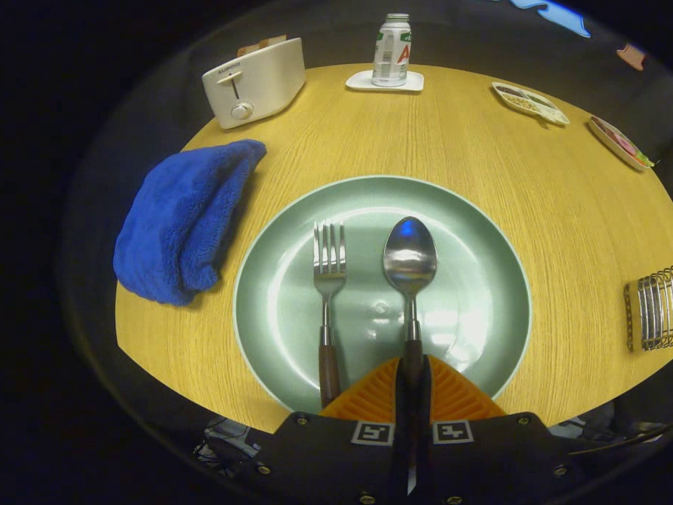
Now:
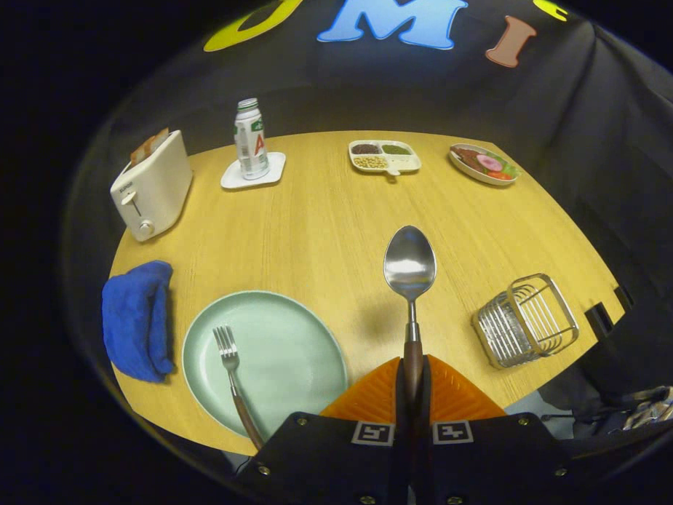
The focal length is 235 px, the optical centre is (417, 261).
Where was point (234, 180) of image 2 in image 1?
[362, 84]
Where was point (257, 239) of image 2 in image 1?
[399, 133]
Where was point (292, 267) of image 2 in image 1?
[449, 170]
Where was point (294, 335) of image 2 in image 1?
[448, 251]
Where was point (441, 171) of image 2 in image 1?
[584, 135]
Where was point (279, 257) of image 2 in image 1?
[430, 157]
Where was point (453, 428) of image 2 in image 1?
on the gripper
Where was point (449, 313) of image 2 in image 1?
[608, 274]
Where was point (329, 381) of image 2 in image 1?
[485, 331]
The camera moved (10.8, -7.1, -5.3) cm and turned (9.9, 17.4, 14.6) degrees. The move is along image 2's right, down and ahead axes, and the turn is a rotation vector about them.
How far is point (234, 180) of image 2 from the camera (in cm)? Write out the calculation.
Match in image 1: (362, 84)
Lens distortion: too large to triangulate
Estimated depth ≈ 32.9 cm
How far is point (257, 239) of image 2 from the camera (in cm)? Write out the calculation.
Match in image 1: (399, 133)
Lens distortion: too large to triangulate
Estimated depth ≈ 28.7 cm
